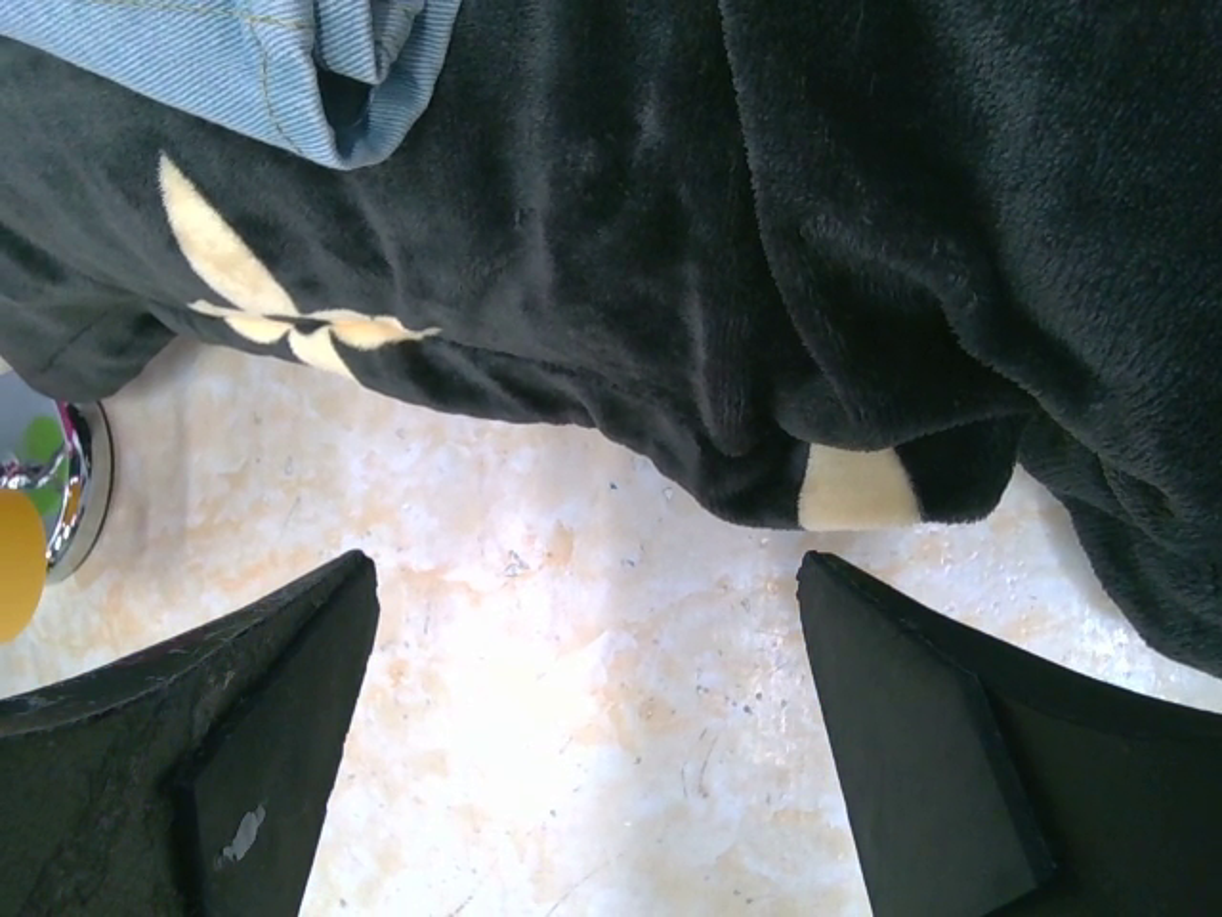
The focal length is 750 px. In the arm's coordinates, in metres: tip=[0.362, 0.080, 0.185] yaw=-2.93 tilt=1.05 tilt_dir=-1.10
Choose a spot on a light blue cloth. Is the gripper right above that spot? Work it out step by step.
Light blue cloth: at (249, 65)
Where the gripper would land: (770, 562)
Error right in the picture ~ -0.061 m
Error up in the picture ~ 0.101 m
Picture right, in the arm's axes = (cos(yaw), sin(yaw)) = (cos(-2.93), sin(-2.93)) = (-0.978, -0.210)
Picture up, in the arm's axes = (-sin(yaw), cos(yaw)) = (0.210, -0.978)
Move = error right * picture right + error up * picture up = -0.061 * (-0.978, -0.210) + 0.101 * (0.210, -0.978) = (0.081, -0.086) m
New position = tip + move = (0.362, 0.080) + (0.081, -0.086) = (0.443, -0.006) m
Length of the move = sqrt(0.081**2 + (-0.086)**2) = 0.118 m
Lined up (within 0.02 m)? 0.118 >= 0.02, so no
